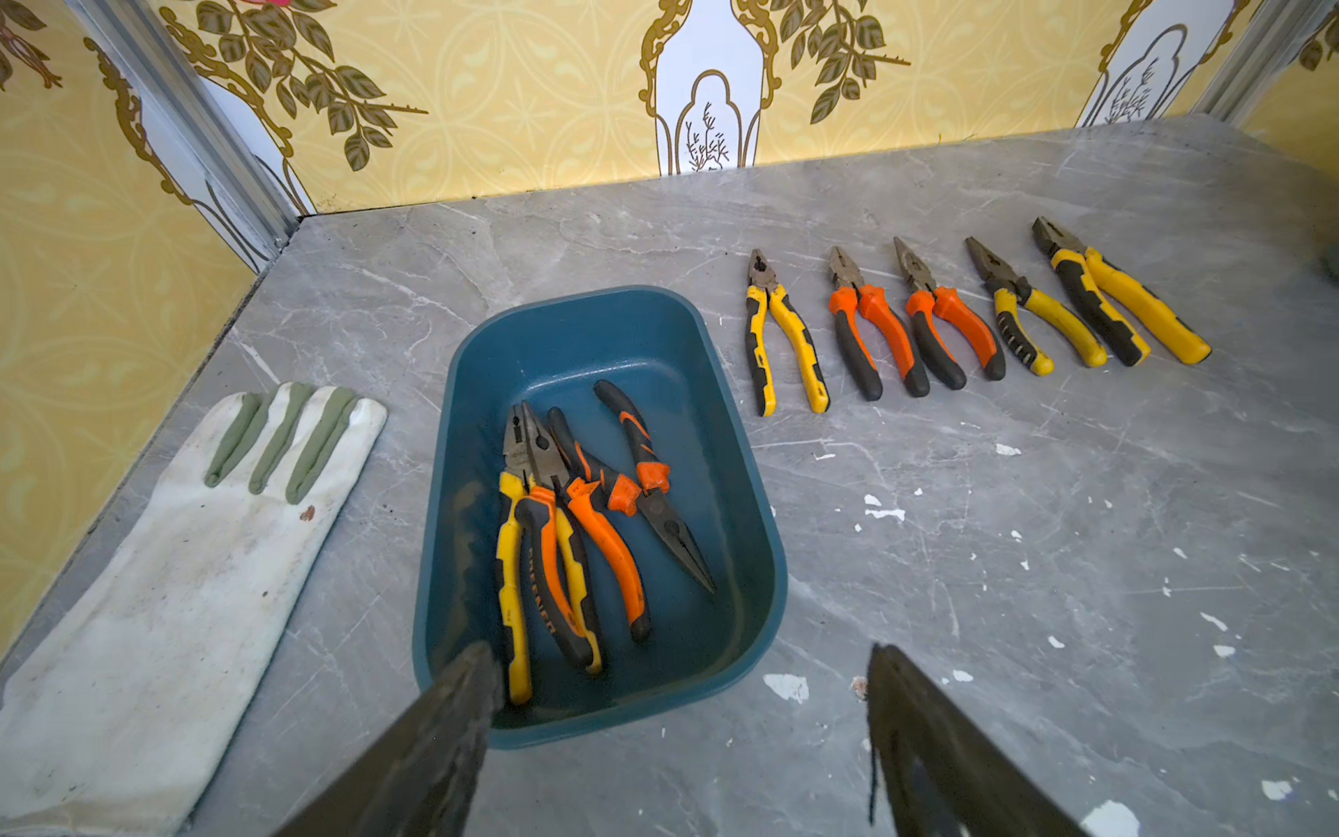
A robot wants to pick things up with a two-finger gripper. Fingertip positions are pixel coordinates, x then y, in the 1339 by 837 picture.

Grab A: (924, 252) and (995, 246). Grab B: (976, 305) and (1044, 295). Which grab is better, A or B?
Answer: B

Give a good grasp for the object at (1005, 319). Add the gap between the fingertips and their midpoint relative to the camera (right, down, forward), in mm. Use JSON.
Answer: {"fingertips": [[962, 296], [1055, 291]], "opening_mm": 77, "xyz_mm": [282, -87, 394]}

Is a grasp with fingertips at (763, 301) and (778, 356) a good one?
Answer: No

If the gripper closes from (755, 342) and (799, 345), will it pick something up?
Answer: No

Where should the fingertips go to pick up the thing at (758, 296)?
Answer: [[731, 331], [809, 324]]

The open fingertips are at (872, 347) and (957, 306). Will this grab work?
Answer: Yes

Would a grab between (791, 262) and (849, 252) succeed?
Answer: No

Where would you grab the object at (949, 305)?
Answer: [[828, 361], [875, 355]]

